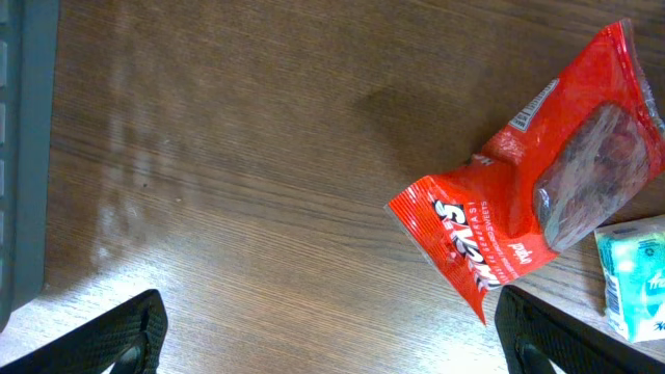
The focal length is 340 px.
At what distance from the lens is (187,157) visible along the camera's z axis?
25.2 centimetres

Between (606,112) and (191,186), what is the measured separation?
0.265 m

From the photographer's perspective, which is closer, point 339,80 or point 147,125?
point 339,80

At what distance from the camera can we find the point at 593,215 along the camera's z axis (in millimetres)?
186

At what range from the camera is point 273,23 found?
22.4cm

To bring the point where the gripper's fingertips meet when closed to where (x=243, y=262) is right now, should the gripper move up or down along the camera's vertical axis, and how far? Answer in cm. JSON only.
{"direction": "down", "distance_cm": 2.5}

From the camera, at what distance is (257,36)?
0.745 ft

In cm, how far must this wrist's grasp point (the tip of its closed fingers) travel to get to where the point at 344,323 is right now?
18.9

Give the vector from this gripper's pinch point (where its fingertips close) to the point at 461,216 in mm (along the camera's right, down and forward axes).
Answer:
(72, -18, 90)

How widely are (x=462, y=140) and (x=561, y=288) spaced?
13.2 cm

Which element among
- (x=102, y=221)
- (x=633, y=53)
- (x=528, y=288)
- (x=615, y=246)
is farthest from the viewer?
(x=102, y=221)

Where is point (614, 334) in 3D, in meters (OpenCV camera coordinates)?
(0.207, 0.107, 0.246)

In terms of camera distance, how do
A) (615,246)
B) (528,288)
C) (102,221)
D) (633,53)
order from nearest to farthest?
1. (633,53)
2. (615,246)
3. (528,288)
4. (102,221)

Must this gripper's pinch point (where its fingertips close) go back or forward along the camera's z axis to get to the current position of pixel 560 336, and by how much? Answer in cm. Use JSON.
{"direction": "back", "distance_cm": 2.4}

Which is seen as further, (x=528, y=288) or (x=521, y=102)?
(x=528, y=288)

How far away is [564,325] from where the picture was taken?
7.4 centimetres

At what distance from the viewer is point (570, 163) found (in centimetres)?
17.3

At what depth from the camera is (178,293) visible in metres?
0.280

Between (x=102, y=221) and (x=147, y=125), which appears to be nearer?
(x=147, y=125)

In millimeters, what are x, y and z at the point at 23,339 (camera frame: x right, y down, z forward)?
(-287, 140, 310)

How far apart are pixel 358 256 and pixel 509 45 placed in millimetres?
174

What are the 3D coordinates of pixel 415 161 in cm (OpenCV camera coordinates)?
(5.6, -1.8, 23.4)

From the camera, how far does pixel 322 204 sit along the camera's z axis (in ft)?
0.815

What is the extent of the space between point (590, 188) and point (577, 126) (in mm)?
35

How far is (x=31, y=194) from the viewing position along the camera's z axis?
0.255 meters

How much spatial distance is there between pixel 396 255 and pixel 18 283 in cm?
29.5

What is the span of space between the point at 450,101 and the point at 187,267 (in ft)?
0.776
